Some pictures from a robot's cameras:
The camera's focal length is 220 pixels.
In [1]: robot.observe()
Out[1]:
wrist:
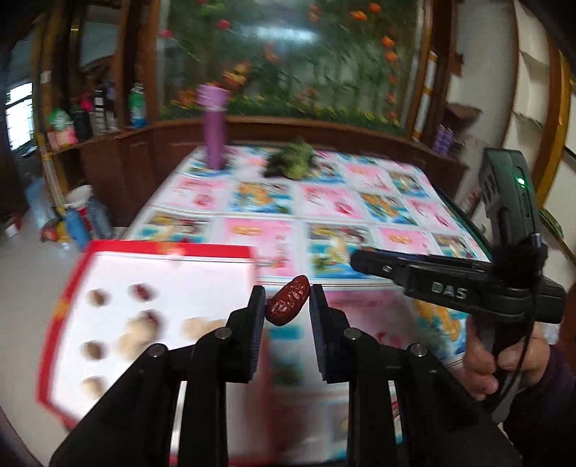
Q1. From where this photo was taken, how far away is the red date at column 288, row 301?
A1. ~108 mm.

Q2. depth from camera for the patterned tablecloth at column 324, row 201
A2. ~451 mm.

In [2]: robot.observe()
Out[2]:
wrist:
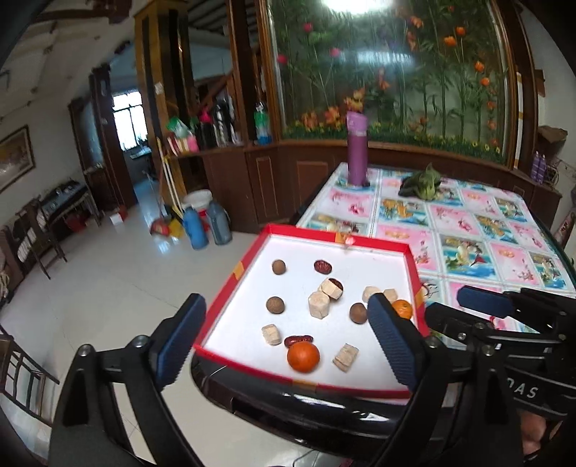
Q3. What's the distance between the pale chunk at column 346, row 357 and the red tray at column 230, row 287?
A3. ~173 mm.

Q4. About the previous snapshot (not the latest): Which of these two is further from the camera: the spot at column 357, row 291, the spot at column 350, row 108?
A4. The spot at column 350, row 108.

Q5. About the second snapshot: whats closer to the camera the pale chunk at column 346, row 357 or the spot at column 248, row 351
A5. The pale chunk at column 346, row 357.

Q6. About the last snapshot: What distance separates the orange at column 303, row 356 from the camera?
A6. ~188 mm.

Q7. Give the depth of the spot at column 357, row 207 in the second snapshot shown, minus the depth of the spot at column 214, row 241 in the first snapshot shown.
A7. 185 mm.

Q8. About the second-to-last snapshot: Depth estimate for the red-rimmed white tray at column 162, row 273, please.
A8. ~257 mm.

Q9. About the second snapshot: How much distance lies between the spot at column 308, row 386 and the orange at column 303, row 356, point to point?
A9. ~32 mm.

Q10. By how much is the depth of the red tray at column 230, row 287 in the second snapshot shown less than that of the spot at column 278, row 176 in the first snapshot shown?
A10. 229 mm.

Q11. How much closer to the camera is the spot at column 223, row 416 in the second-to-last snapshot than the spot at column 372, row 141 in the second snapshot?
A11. 1214 mm.

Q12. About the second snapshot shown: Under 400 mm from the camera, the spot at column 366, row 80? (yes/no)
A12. No.

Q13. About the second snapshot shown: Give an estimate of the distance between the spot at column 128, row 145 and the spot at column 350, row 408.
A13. ~5587 mm.

